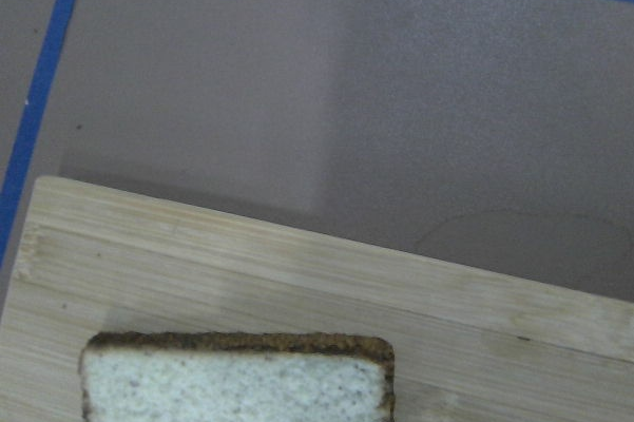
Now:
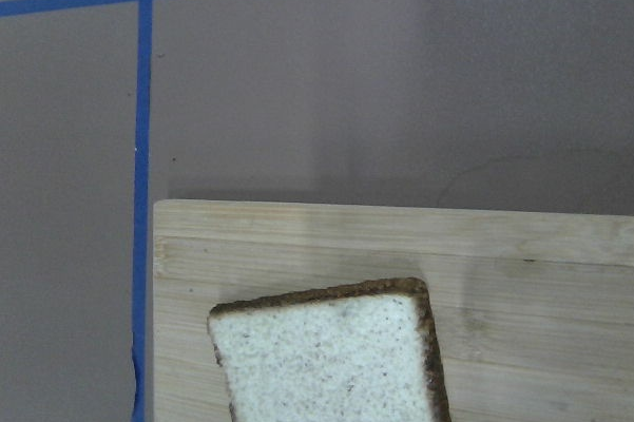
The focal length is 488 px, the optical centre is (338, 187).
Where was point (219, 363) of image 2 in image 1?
[86, 418]
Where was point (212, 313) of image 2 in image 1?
[91, 345]
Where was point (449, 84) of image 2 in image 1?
[454, 112]
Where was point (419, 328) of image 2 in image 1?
[380, 407]
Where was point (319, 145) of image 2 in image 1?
[280, 149]
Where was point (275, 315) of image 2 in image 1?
[185, 362]
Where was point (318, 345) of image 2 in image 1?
[236, 411]
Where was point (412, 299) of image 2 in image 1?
[381, 367]
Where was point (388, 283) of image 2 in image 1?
[350, 341]
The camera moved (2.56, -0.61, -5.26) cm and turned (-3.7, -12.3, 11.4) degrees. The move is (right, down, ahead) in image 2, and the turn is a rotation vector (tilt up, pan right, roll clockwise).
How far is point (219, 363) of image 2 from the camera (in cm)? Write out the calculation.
Same point in image 1: (86, 418)
Lens distortion: small
Without the rotation = (86, 418) rotated by (3.7, 12.3, -11.4) degrees = (253, 397)
Parallax in x = 253 − 219 = 34 px
Pixels from centre = 253 − 338 = -85 px
Depth = (focal length × move right − pixels from centre × move ahead) / parallax = (488 × 2.56 − (-85) × (-5.26)) / 34 = (1249.28 − 447.1) / 34 = 802.18 / 34 = 23.6 cm
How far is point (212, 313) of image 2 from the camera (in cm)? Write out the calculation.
Same point in image 1: (91, 345)
Lens distortion: small
Without the rotation = (91, 345) rotated by (3.7, 12.3, -11.4) degrees = (243, 332)
Parallax in x = 243 − 212 = 31 px
Pixels from centre = 243 − 338 = -95 px
Depth = (focal length × move right − pixels from centre × move ahead) / parallax = (488 × 2.56 − (-95) × (-5.26)) / 31 = (1249.28 − 499.7) / 31 = 749.58 / 31 = 24.2 cm
